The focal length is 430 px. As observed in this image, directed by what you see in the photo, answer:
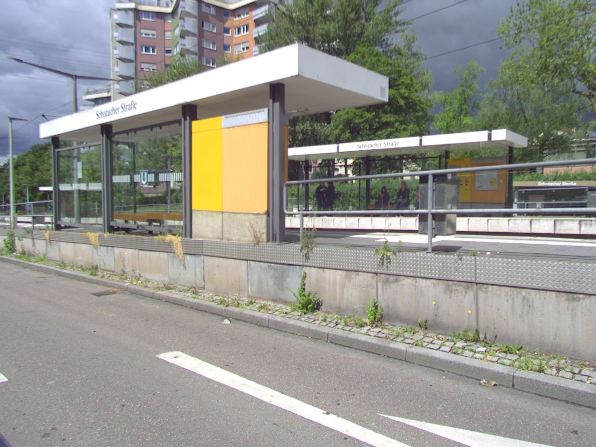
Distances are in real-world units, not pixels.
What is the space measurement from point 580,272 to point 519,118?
113 feet

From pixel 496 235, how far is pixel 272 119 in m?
3.69

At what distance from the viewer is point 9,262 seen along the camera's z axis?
45.8ft

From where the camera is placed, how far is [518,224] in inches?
473

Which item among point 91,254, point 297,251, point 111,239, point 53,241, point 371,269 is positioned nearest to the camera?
point 371,269

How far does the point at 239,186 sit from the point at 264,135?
917 millimetres

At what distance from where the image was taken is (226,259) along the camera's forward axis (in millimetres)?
7033

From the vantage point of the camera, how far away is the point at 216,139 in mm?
7176

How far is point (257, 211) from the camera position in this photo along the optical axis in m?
6.51

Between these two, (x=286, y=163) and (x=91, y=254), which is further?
(x=91, y=254)

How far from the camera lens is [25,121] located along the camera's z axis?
1630 centimetres

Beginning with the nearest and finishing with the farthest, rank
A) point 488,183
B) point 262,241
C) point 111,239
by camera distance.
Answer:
point 262,241, point 111,239, point 488,183

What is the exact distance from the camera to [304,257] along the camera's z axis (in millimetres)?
5831

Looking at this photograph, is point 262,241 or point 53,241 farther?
point 53,241

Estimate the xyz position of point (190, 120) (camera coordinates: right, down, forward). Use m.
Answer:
(-1.94, -1.81, 7.70)

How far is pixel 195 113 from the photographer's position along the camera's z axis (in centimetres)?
778

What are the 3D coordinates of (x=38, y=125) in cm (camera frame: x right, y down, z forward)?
(-774, -285, 1286)

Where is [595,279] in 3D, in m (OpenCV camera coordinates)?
(2.51, 0.46, 3.52)

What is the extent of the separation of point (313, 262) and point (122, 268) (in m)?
5.62

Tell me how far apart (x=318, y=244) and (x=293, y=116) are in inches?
81.9

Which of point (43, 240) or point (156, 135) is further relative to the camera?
point (43, 240)

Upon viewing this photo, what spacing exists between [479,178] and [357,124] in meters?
21.2

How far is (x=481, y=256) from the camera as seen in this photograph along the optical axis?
4.16 metres
